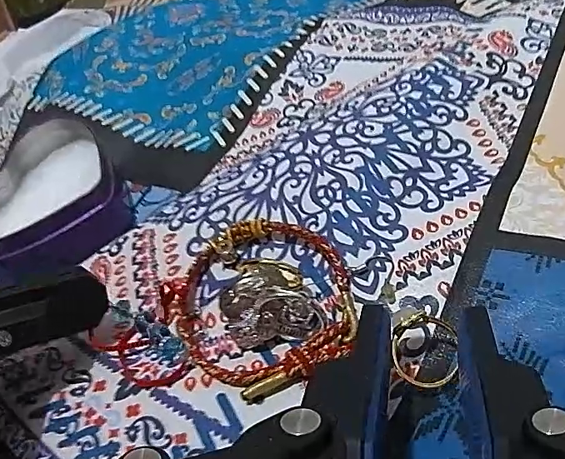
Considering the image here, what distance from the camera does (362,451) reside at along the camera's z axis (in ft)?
0.248

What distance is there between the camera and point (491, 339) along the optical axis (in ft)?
0.318

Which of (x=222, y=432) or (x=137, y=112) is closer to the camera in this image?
(x=222, y=432)

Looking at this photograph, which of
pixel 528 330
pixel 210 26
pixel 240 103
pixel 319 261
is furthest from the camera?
pixel 210 26

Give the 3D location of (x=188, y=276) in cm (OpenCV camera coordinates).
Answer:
(-3.3, 1.6, 17.6)

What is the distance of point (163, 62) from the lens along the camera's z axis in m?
0.360

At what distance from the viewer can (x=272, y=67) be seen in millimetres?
302

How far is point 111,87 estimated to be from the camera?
0.343 meters

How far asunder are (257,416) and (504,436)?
0.072m

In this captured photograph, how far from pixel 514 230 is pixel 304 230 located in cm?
6.6

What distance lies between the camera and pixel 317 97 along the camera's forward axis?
28.4 centimetres

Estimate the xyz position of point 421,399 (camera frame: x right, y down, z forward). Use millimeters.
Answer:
(32, 41, 116)

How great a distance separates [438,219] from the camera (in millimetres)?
157

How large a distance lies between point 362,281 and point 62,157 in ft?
0.711

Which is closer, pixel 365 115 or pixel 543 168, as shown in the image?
pixel 543 168

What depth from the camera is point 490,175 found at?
0.166 m

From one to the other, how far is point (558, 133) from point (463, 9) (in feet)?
0.518

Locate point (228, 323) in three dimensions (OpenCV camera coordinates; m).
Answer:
(-0.017, 0.029, 0.156)

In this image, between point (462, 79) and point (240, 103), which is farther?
point (240, 103)

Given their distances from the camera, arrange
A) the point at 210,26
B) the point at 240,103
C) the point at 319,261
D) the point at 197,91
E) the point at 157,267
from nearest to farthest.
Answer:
the point at 319,261 → the point at 157,267 → the point at 240,103 → the point at 197,91 → the point at 210,26

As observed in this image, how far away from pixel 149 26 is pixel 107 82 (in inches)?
2.75

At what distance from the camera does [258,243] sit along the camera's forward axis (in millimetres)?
174

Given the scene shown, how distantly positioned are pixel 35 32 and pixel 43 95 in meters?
0.678
